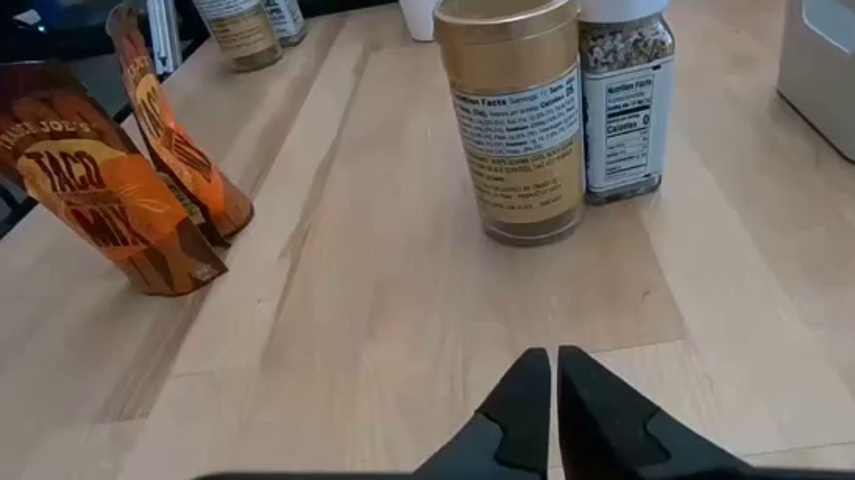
<question>Determine the lateral and vertical displacement of the end effector required to align it with the jar seen at (507, 38) in the tool frame. [centimeters] Count right and down as positive.</question>
<answer>-0.8, -7.4</answer>
<question>What tool-frame translation puts the tip on the packet seen at (74, 161)? [centimeters] Count right and down and forward as positive.</question>
<answer>-19.7, -2.7, 12.6</answer>
<question>what's the forward distance to the jar seen at (507, 38) from the fingertips along the gripper's axis
[centimeters]</question>
<answer>11.2</answer>
